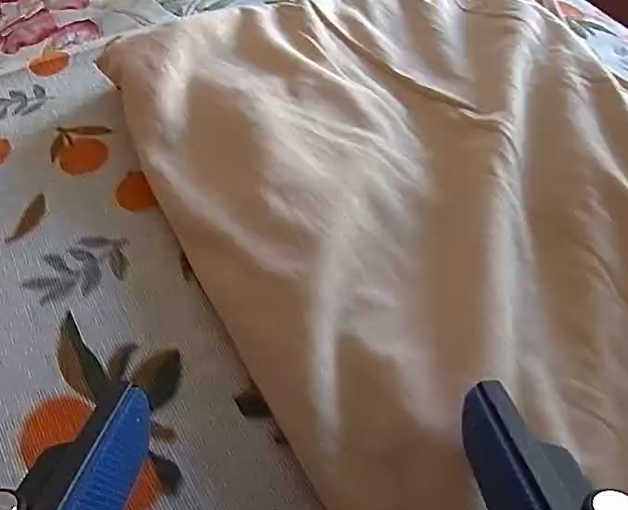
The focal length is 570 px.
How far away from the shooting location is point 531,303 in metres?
0.156

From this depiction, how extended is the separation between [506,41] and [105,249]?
0.188m

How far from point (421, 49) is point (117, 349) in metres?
0.177

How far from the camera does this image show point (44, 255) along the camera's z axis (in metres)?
0.180

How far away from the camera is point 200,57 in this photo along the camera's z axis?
21.6cm

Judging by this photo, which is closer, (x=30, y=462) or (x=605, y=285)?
(x=30, y=462)

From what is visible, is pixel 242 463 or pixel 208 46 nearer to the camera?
pixel 242 463

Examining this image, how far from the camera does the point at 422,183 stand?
184 millimetres

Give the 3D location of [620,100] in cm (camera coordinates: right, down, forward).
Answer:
(12.3, -6.2, 20.1)

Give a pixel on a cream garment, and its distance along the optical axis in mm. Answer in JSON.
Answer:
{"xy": [459, 203], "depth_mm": 178}

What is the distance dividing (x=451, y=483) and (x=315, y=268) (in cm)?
6.9

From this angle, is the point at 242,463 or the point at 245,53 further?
the point at 245,53

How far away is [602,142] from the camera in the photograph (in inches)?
7.56

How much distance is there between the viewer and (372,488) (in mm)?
130

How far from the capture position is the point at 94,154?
8.34 inches

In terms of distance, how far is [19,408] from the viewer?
5.70 inches

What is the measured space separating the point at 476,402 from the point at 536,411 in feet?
0.126

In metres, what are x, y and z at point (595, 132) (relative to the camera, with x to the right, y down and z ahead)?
(0.106, -0.046, 0.194)
